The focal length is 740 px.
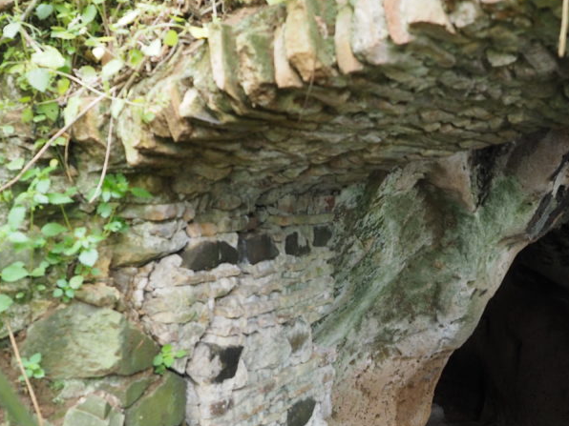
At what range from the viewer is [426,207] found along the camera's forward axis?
10.6 feet

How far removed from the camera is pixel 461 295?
357cm

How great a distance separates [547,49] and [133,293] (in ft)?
4.45

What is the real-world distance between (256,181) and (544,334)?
3.95 meters

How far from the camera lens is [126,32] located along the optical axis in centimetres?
209

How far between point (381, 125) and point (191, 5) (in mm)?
607

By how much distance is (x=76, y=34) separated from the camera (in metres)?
2.11

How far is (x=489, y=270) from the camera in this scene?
3.49 meters

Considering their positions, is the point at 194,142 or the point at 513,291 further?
the point at 513,291

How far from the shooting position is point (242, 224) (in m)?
2.50

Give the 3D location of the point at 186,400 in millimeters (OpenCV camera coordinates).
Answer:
(-311, 601, 2358)

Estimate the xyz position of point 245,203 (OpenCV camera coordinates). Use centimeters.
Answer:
(-13, -3, 248)

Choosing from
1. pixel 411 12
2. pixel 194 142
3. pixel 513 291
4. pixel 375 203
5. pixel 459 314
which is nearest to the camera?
pixel 411 12

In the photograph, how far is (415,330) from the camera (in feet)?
12.3

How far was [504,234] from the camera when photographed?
10.9 feet

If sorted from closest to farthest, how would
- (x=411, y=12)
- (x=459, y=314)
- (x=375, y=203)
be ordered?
(x=411, y=12), (x=375, y=203), (x=459, y=314)

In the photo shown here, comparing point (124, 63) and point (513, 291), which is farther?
point (513, 291)

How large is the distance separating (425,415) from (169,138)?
291 centimetres

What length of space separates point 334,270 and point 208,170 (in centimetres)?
101

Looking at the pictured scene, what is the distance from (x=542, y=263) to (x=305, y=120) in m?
3.65

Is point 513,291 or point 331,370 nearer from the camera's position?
point 331,370

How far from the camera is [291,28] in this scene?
1.71 meters

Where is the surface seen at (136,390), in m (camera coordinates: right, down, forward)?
(-0.43, 0.52, 2.18)
